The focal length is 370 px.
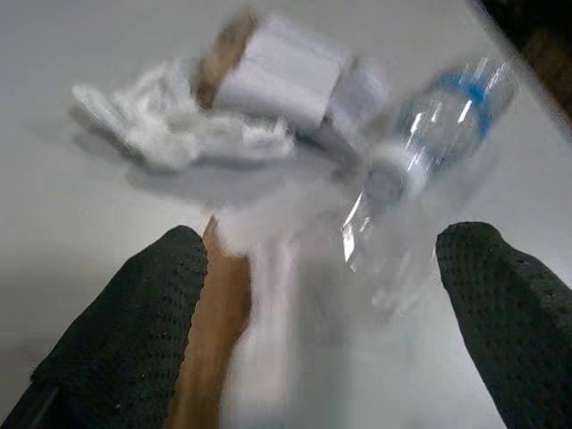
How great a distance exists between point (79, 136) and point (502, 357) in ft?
0.60

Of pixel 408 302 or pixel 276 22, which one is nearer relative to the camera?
pixel 408 302

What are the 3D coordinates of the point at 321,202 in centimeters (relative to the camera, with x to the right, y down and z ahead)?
(1.7, -0.7, 18.1)

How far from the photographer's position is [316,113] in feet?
0.61

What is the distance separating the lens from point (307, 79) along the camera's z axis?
19.6 cm

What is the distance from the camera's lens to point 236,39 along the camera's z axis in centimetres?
18.9

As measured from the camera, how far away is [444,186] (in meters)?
0.21

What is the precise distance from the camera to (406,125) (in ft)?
0.66

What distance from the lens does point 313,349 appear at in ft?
0.43

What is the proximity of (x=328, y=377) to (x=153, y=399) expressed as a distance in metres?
0.07

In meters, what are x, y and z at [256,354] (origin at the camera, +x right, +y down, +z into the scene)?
(-0.011, 0.046, 0.124)

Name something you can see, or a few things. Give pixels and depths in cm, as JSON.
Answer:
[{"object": "brown-and-white paper scrap", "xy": [222, 322], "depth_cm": 12.9}]

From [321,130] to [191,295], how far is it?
0.13m

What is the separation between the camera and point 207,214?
160 mm

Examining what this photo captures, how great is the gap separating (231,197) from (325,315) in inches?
2.70

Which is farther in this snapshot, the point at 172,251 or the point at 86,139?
the point at 86,139

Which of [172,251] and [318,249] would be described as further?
[318,249]

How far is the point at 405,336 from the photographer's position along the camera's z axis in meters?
0.14
